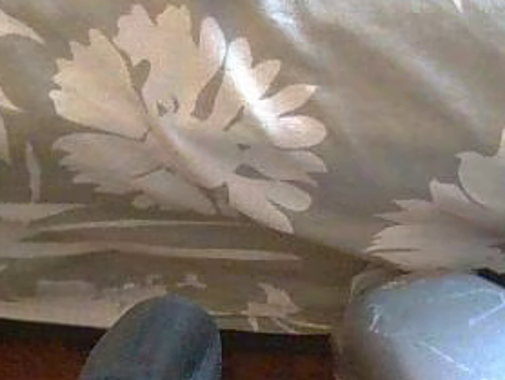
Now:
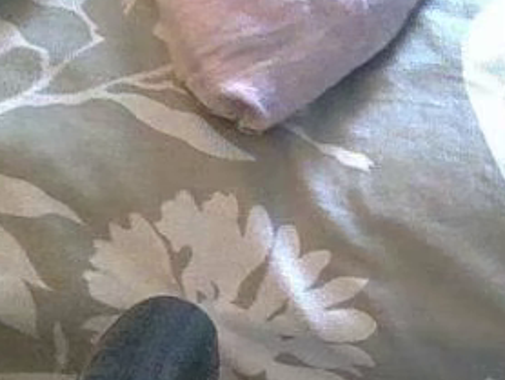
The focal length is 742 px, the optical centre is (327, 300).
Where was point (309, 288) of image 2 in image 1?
[262, 97]
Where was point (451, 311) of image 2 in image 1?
[396, 115]
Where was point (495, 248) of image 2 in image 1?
[433, 50]
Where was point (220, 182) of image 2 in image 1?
out of view
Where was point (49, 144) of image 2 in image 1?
out of view
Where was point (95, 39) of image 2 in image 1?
out of view
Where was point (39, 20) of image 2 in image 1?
out of view
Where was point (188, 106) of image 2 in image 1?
out of view
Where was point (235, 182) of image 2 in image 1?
out of view
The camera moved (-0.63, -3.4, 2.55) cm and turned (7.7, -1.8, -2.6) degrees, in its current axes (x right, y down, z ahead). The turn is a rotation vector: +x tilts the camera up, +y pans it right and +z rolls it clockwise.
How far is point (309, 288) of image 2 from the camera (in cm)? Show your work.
Match in image 1: (262, 97)
Lens distortion: small
Corrected for the turn = (262, 97) rotated by (-7.7, 1.8, 2.6) degrees = (294, 199)
Disparity in y = 199 - 288 = -89 px
Pixels from centre = 199 - 300 = -101 px
Depth = (focal length * move down - pixels from centre * move ahead) / disparity = (742 * (-3.4) - (-101) * 2.55) / (-89) = (-2522.8 - (-257.55)) / (-89) = -2265.25 / (-89) = 25.5 cm
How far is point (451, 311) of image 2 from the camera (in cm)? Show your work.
Match in image 1: (396, 115)
Lens distortion: small
Corrected for the turn = (396, 115) rotated by (-7.7, 1.8, 2.6) degrees = (424, 221)
Disparity in y = 221 - 311 = -90 px
Pixels from centre = 221 - 300 = -79 px
Depth = (focal length * move down - pixels from centre * move ahead) / disparity = (742 * (-3.4) - (-79) * 2.55) / (-90) = (-2522.8 - (-201.45)) / (-90) = -2321.35 / (-90) = 25.8 cm
